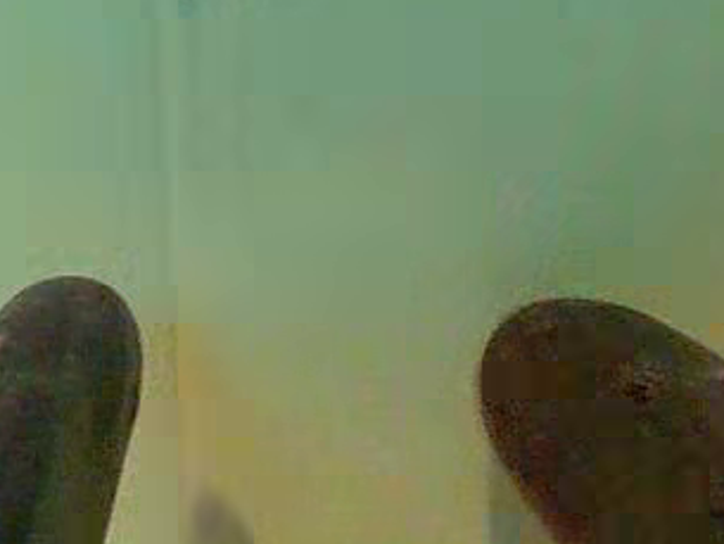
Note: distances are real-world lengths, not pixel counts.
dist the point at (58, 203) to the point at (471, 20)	5.6 centimetres
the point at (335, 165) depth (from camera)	10.9 centimetres
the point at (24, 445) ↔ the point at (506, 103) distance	6.0 centimetres
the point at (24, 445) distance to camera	6.8 centimetres
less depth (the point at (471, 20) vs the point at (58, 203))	the point at (471, 20)
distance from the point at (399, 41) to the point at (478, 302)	3.2 centimetres
